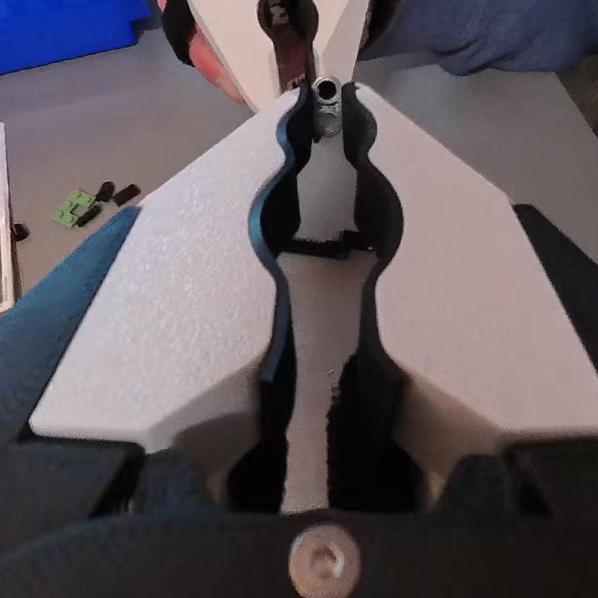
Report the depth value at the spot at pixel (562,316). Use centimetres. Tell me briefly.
7.7cm.
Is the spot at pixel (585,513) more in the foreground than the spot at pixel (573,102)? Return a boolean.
True
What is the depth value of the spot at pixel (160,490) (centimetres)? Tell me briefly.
Roughly 6.4cm.
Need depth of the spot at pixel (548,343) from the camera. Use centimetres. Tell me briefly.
Roughly 7.4cm from the viewpoint.
